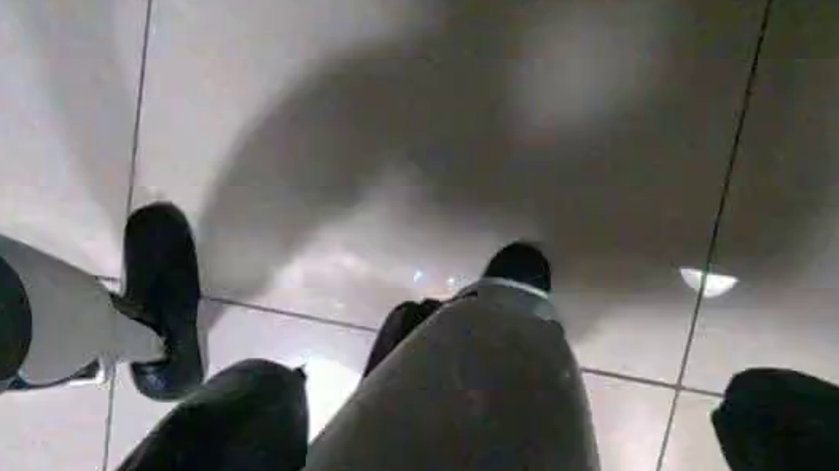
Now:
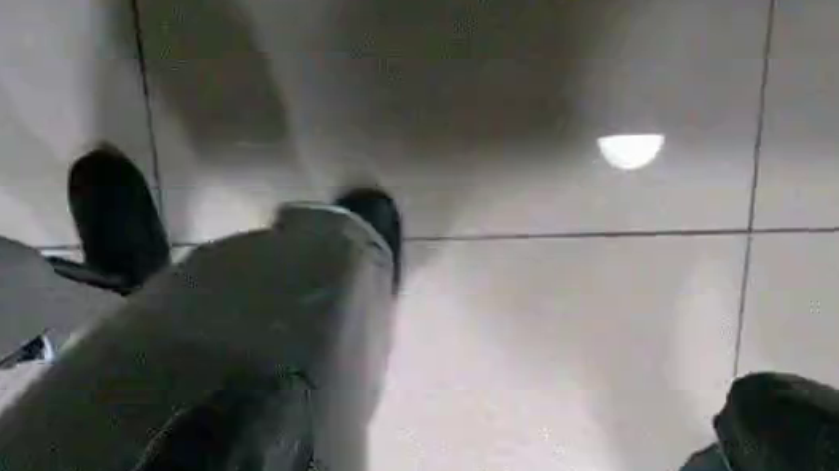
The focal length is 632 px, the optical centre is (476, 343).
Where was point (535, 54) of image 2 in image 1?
[484, 172]
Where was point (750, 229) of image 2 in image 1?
[679, 386]
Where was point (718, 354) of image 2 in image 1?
out of view
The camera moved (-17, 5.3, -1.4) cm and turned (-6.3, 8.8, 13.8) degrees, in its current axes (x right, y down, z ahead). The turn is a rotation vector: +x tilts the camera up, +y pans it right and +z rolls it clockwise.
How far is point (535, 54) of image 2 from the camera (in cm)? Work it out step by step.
In image 1: (484, 172)
Lens distortion: small
Without the rotation = (484, 172) rotated by (6.3, -8.8, -13.8) degrees = (334, 107)
Parallax in x = 334 - 535 = -201 px
Pixels from centre = 334 - 476 = -142 px
Depth = (focal length × move right - pixels from centre × move ahead) / parallax = (632 × (-17) - (-142) × (-1.4)) / (-201) = (-10744 - 198.8) / (-201) = -10942.8 / (-201) = 54.4 cm
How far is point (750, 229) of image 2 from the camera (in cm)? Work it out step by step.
In image 1: (679, 386)
Lens distortion: small
Without the rotation = (679, 386) rotated by (6.3, -8.8, -13.8) degrees = (573, 280)
Parallax in x = 573 - 750 = -177 px
Pixels from centre = 573 - 476 = 97 px
Depth = (focal length × move right - pixels from centre × move ahead) / parallax = (632 × (-17) - 97 × (-1.4)) / (-177) = (-10744 - (-135.8)) / (-177) = -10608.2 / (-177) = 59.9 cm
